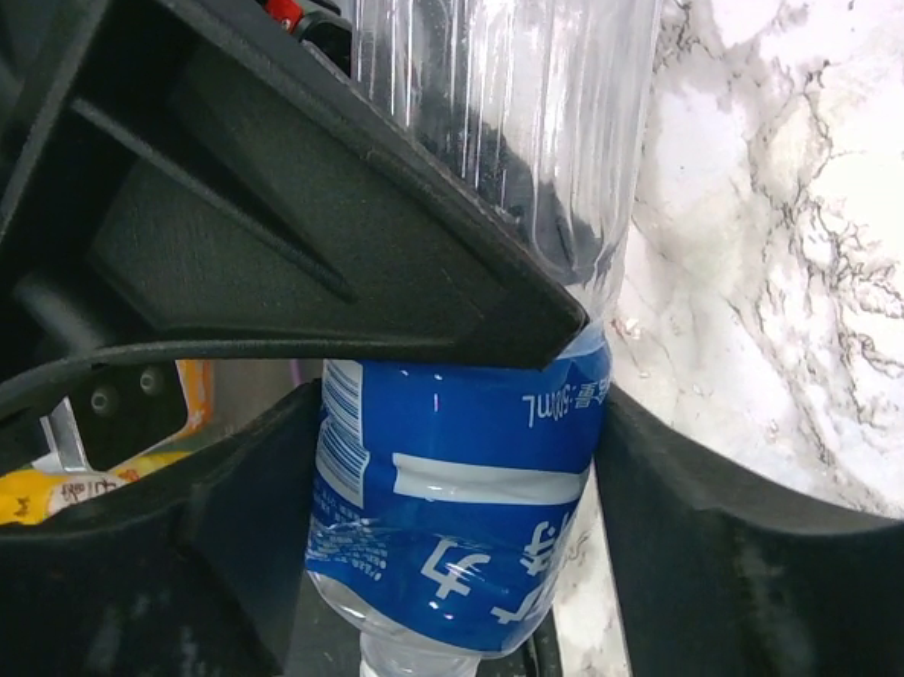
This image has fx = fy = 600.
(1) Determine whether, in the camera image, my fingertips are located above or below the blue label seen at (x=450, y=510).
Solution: Above.
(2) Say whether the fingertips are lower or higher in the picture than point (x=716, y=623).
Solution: Higher.
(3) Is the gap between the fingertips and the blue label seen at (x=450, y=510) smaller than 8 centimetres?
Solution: Yep.
